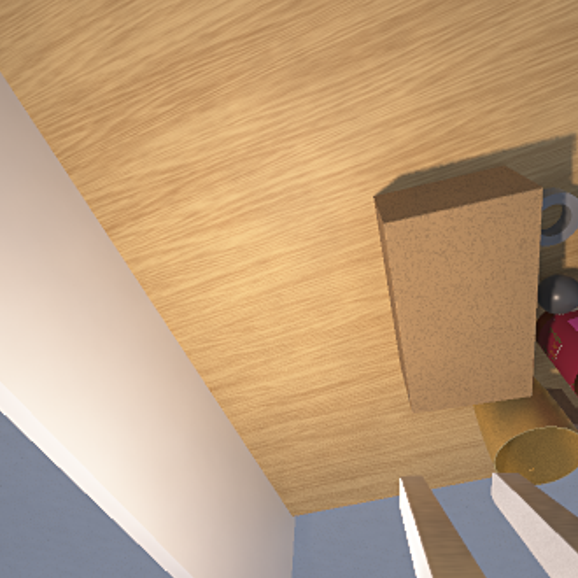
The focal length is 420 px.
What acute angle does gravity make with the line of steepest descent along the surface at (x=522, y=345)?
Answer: about 90°
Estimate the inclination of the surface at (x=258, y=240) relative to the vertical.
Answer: about 90°
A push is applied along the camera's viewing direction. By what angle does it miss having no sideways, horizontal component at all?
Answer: about 28°
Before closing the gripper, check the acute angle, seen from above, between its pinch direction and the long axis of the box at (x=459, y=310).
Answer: about 77°
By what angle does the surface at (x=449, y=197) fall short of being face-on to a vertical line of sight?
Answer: about 90°
